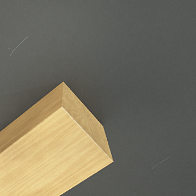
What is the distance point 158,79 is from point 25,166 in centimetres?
11.1

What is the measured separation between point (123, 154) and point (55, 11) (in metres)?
0.127

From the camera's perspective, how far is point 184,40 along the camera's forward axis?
15.8cm

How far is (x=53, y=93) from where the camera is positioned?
0.488ft

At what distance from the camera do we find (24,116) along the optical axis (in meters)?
0.154

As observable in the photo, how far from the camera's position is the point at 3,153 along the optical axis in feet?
0.411

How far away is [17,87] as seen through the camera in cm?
15.5

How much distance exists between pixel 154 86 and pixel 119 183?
0.097 metres

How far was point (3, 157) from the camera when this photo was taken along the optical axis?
0.126 meters

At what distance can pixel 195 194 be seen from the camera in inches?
8.61

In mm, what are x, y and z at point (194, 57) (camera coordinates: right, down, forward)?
(68, -29, 164)

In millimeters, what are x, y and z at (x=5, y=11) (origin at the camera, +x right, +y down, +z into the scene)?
(-59, -56, 134)

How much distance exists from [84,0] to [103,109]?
0.260ft

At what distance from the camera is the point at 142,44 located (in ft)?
0.509

